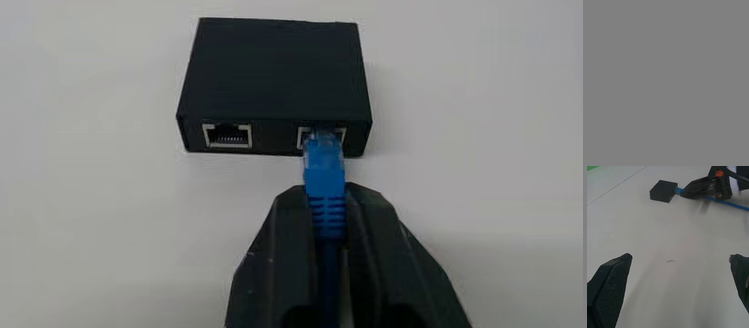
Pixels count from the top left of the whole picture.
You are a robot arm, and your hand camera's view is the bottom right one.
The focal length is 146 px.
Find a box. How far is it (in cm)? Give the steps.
Location: (663, 191)
Endpoints: (651, 189), (675, 193)
Apparent size = √((675 - 651)² + (193 - 189)²) = 24 px
Actual size ≈ 5.3 cm
Distance from the camera = focal length · actual size / apparent size = 146 · 5.3 / 24 = 32.2 cm
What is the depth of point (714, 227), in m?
0.249
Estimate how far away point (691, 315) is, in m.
0.154
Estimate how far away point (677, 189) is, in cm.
31.8
